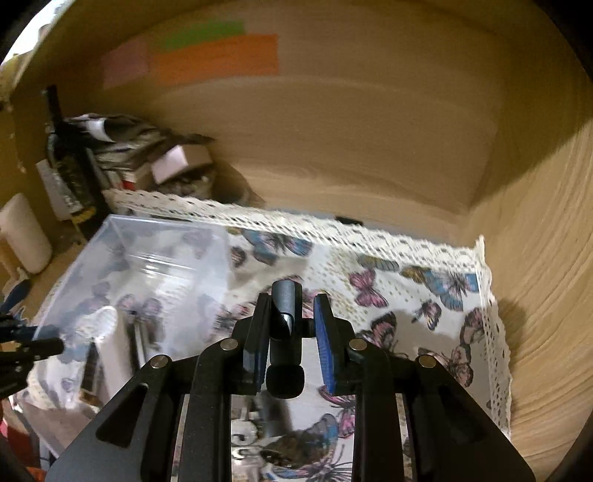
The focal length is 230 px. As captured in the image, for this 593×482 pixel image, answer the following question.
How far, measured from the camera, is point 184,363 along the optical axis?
0.069 m

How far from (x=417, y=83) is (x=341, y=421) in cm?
36.8

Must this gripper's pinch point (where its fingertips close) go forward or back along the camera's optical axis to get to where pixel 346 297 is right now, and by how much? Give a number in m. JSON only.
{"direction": "forward", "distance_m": 0.107}

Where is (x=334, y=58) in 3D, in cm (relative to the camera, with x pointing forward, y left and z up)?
(20.7, -5.4, 23.0)

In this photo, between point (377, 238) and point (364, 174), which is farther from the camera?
point (364, 174)

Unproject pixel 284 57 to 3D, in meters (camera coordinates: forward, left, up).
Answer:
(0.220, 0.008, 0.241)

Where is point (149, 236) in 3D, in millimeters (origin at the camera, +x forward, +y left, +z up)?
(223, 158, 11)

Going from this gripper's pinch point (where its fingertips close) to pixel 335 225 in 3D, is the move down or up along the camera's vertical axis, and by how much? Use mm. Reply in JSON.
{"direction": "up", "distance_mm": 63}

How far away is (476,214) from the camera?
10.03 inches

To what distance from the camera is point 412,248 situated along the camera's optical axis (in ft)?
0.878

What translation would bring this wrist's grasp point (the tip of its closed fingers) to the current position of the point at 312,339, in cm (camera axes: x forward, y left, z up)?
(7.6, -1.9, -5.2)

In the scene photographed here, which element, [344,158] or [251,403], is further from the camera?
[344,158]

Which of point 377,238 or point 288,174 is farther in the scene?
point 288,174

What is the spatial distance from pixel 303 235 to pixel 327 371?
23.0 centimetres

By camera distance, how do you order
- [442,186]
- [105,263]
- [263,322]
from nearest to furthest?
[263,322] → [105,263] → [442,186]

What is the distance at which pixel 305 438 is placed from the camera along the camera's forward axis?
0.136 metres

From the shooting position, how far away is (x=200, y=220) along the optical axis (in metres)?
0.308

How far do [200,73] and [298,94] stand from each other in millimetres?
156

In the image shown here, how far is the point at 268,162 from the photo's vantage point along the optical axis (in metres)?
0.335

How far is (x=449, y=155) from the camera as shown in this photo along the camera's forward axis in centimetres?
24.4

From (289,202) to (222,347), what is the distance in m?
0.319

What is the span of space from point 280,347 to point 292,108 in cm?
28.7

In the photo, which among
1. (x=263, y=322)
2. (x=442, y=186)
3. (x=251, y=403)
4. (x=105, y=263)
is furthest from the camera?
(x=442, y=186)

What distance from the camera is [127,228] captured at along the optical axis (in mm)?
219

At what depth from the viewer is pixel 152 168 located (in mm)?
297

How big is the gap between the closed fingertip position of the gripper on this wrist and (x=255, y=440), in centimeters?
12.2

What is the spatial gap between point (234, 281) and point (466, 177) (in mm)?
349
